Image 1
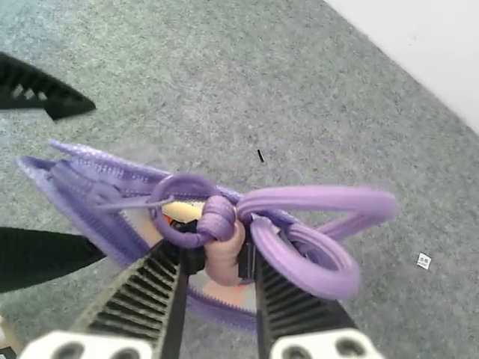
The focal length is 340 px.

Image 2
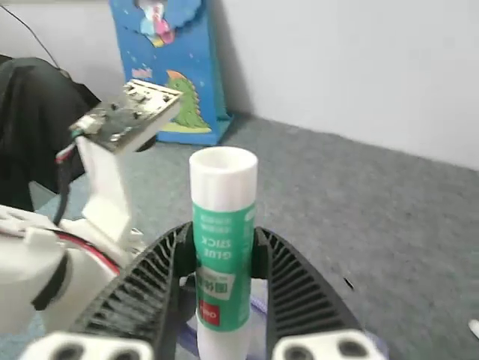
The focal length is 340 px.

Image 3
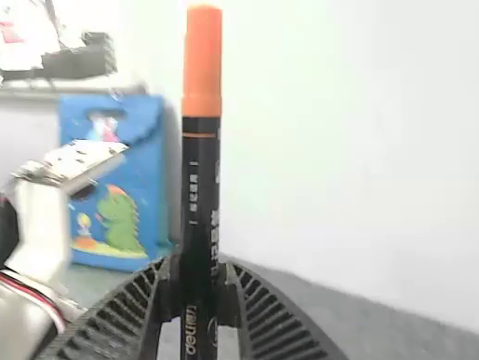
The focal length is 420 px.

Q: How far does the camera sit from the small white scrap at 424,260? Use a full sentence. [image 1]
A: Looking through the camera, the small white scrap at 424,260 is about 0.351 m away.
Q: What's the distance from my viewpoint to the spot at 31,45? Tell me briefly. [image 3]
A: The camera depth at the spot at 31,45 is 0.985 m.
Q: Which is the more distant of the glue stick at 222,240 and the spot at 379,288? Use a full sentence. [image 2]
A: Looking at the glue stick at 222,240 and the spot at 379,288, the one further back is the spot at 379,288.
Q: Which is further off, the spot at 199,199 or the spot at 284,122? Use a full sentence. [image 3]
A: Depth comparison of the spot at 199,199 and the spot at 284,122: the farther is the spot at 284,122.
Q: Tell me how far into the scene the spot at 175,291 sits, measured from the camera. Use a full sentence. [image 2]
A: Judging by eye, the spot at 175,291 is 0.097 m from the camera.
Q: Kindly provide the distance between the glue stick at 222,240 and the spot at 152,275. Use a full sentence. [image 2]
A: The actual distance between the glue stick at 222,240 and the spot at 152,275 is close to 0.026 m.
